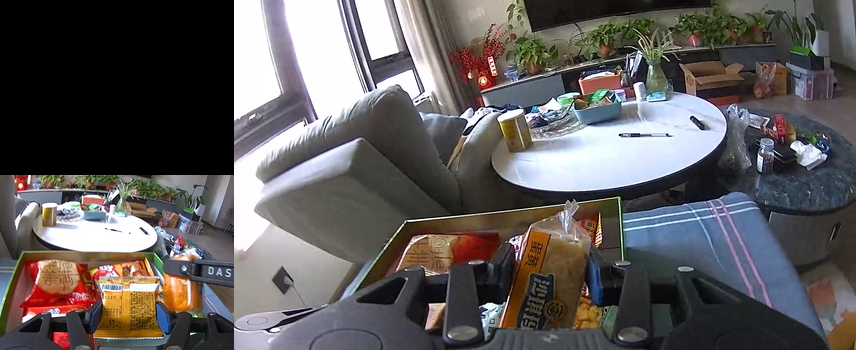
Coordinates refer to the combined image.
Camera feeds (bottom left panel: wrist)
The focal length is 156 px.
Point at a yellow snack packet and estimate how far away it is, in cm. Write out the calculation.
Position in the image: (128, 307)
Edge pixels: (128, 276), (129, 338)
Size in pixels = sqrt((129 - 128)^2 + (338 - 276)^2) = 62 px
Real size ≈ 5.9 cm
Depth = focal length * real size / size in pixels = 156 * 5.9 / 62 = 14.8 cm
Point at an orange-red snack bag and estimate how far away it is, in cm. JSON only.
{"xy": [127, 269], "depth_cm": 28.9}
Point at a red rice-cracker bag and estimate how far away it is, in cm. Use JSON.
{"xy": [57, 280], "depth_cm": 22.0}
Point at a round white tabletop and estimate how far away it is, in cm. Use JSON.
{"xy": [94, 237], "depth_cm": 72.3}
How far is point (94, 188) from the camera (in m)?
2.028
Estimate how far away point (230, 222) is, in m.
3.672
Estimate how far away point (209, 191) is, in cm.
330.6
